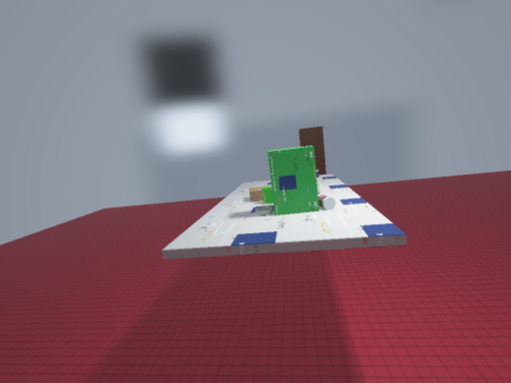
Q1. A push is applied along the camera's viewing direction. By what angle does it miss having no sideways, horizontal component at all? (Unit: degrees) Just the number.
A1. 81

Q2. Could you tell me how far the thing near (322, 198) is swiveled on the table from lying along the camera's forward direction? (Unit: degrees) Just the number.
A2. 8

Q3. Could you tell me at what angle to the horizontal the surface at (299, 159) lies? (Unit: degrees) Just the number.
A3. 90

